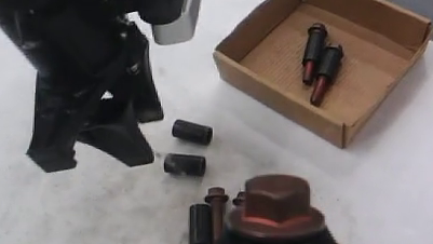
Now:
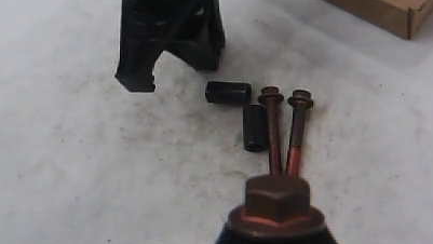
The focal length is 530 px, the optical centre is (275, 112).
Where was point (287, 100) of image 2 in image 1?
[232, 201]
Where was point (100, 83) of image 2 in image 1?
[48, 175]
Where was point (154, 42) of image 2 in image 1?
moved
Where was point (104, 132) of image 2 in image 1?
[50, 225]
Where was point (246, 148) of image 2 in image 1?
out of view
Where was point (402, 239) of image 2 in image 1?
out of view
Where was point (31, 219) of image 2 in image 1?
out of view
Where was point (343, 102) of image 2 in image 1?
hidden
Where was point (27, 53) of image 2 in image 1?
out of view
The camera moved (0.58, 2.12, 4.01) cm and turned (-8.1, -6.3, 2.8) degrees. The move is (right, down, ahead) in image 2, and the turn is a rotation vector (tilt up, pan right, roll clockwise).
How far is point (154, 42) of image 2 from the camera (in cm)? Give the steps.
Match in image 1: it moved, so can't triangulate
Depth ≈ 33.3 cm
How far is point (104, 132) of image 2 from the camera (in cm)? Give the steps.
Match in image 1: (50, 225)
Lens distortion: small
Without the rotation = (50, 225) rotated by (8.1, 6.3, -2.8) degrees = (123, 154)
Shift in y = 154 - 132 = 22 px
Pixels from centre = 154 - 112 = 42 px
Depth = (focal length * move down - pixels from centre * move ahead) / shift = (530 * 2.12 - 42 * 4.01) / 22 = (1123.6 - 168.42) / 22 = 955.18 / 22 = 43.4 cm
